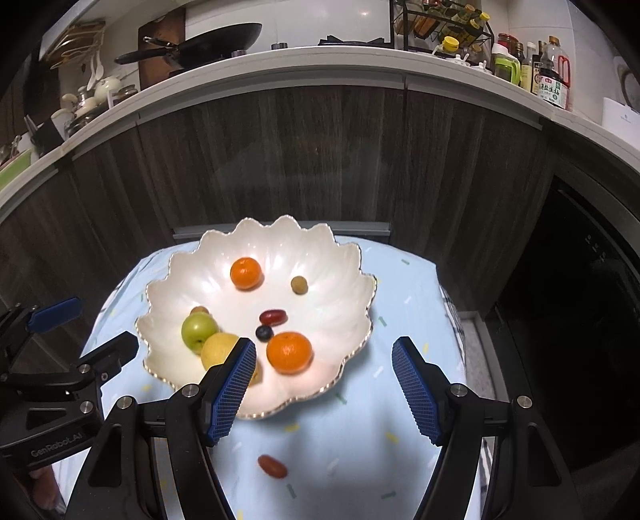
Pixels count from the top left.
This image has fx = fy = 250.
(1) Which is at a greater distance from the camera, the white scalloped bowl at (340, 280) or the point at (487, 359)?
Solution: the point at (487, 359)
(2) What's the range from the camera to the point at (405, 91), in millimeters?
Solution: 340 millimeters
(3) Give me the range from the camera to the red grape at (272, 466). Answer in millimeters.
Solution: 170 millimeters
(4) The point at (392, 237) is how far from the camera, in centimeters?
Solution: 57 centimeters
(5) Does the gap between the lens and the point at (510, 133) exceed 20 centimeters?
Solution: yes
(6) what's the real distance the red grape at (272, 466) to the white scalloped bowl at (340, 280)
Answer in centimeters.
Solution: 23 centimeters
